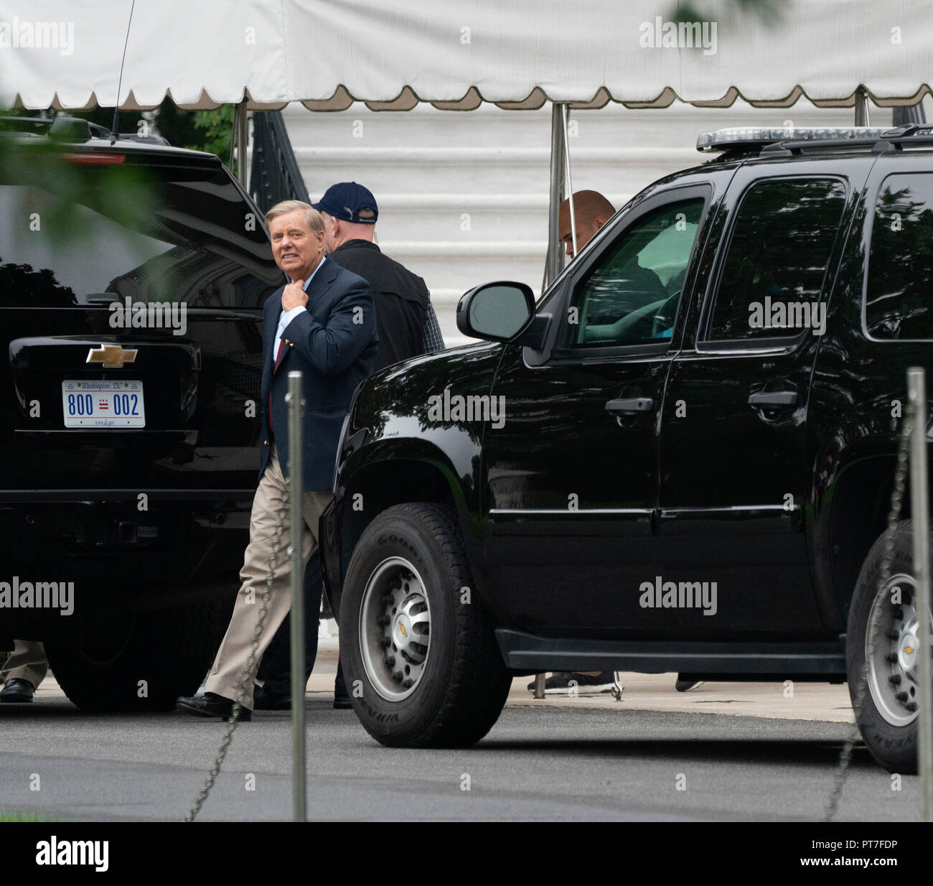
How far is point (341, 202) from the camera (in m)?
21.406
